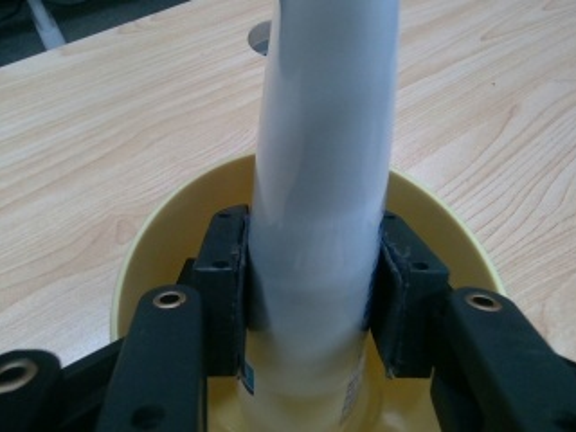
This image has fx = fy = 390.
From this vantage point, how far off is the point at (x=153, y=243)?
8.1 cm
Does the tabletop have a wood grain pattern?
Yes, the tabletop has a light wood grain pattern.
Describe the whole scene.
Two black gripper fingers reach in from the bottom of the picture and close on the sides of a tall, smooth, whitish object. Behind and below it is a round yellow container resting on a light wood-grain table. A round hole in the tabletop is partly visible behind the tall object, and a dark area shows past the table's edge at the top left.
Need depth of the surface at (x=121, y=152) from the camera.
23.3 cm
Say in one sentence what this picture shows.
A black two-fingered gripper is holding a smooth, pale bottle-like object upright over a yellow bowl on a wooden table.
